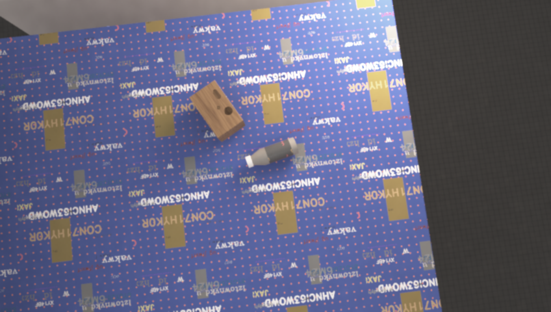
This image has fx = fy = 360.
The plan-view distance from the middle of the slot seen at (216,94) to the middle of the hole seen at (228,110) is 0.053 metres.
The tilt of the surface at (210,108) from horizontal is 0 degrees.
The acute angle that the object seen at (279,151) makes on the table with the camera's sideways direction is 20 degrees.
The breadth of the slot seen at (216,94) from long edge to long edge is 0.013 metres.
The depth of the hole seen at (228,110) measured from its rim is 0.012 metres.
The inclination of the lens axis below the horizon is 84 degrees.
